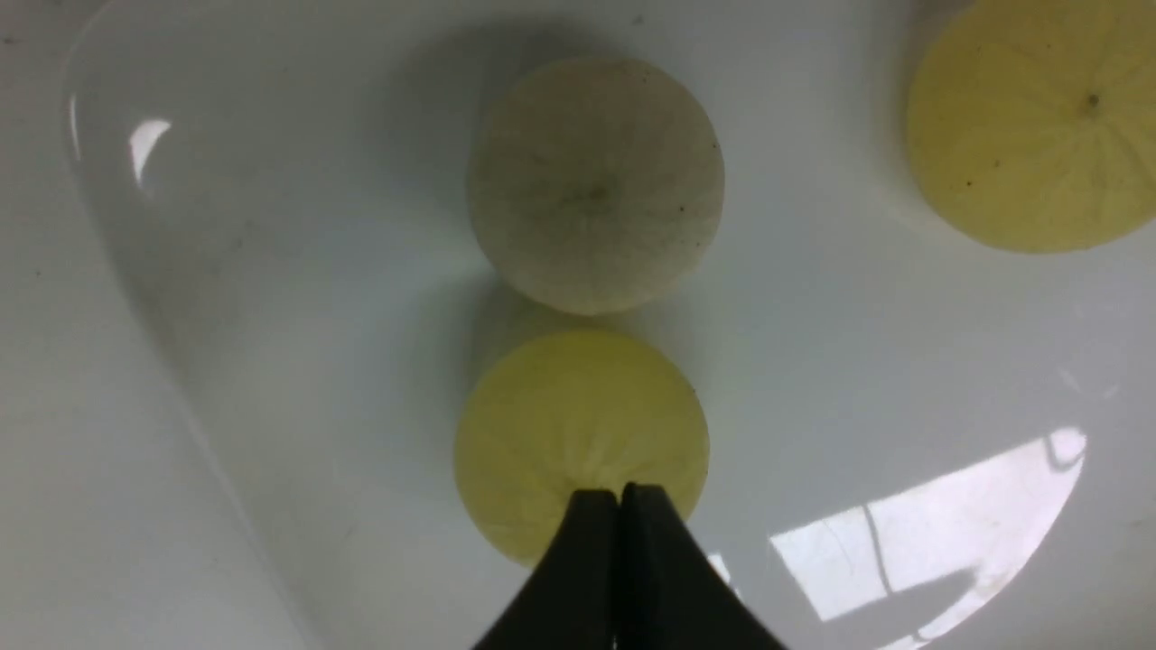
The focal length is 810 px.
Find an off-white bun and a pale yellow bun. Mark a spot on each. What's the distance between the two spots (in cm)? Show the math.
Off-white bun: at (597, 185), depth ~ 15.2 cm
Pale yellow bun: at (579, 434), depth ~ 15.7 cm
Gap across the image ~ 4.7 cm
Depth gap = 15.7 - 15.2 = 0.5 cm
Distance = sqrt(gap across the image**2 + depth gap**2) = sqrt(4.7**2 + 0.5**2) = 4.7 cm
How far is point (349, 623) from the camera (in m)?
0.205
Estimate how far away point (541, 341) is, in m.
0.174
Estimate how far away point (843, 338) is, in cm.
19.4
